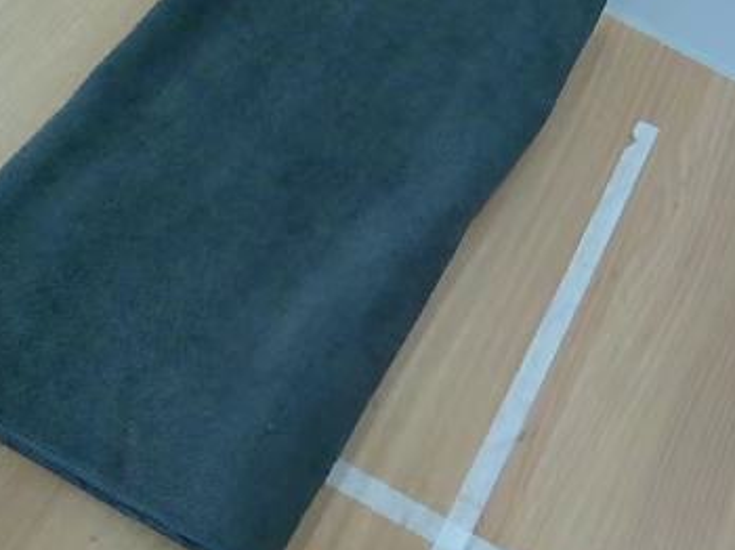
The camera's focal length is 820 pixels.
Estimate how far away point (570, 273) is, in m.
0.384
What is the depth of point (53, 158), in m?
0.352
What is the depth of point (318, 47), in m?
0.394
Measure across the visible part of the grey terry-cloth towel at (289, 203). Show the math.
Real size ≈ 18.1 cm
Edge pixels: (88, 80), (428, 288)
Size in pixels = sqrt((428 - 88)^2 + (288 - 80)^2) = 399 px
